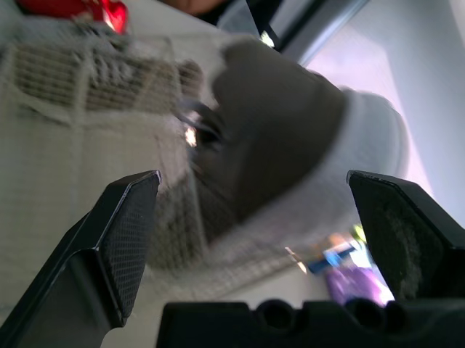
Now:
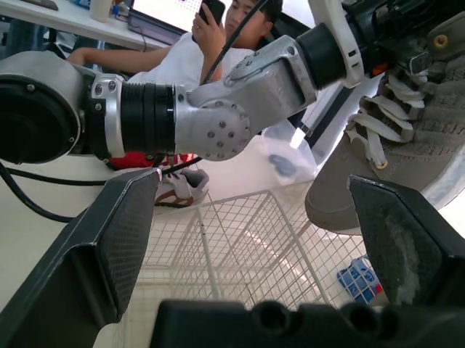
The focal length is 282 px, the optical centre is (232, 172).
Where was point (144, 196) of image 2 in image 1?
on the gripper
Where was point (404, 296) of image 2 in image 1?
on the gripper
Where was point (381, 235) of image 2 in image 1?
on the gripper
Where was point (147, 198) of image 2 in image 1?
on the gripper
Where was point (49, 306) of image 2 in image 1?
on the gripper
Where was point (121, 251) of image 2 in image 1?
on the gripper
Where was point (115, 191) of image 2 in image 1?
on the gripper
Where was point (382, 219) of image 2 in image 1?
on the gripper
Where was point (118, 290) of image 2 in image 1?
on the gripper
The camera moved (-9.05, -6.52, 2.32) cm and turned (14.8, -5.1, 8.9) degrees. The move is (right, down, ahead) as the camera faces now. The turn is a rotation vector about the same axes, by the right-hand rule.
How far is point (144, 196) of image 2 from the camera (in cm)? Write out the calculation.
Match in image 1: it moves with the camera, so can't triangulate
Depth by eye ≈ 8.8 cm
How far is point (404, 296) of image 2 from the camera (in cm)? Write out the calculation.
Match in image 1: it moves with the camera, so can't triangulate
Depth by eye ≈ 6.9 cm
